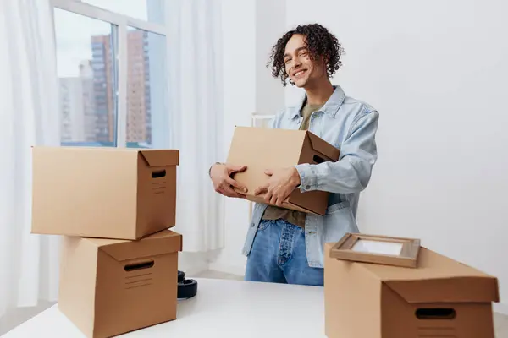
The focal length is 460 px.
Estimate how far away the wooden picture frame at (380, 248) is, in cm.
85.4
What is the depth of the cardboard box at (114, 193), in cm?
104.0
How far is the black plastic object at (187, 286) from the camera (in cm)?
123.9
